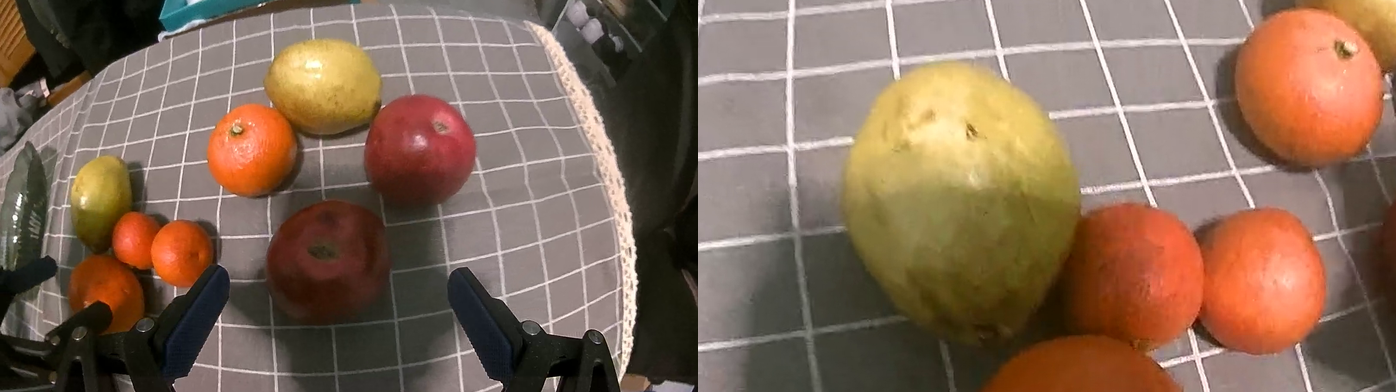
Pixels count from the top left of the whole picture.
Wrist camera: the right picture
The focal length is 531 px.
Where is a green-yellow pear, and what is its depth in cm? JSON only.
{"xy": [962, 197], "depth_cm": 11.3}
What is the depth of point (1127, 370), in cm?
11.5
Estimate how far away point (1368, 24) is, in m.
0.17
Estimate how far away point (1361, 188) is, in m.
0.20
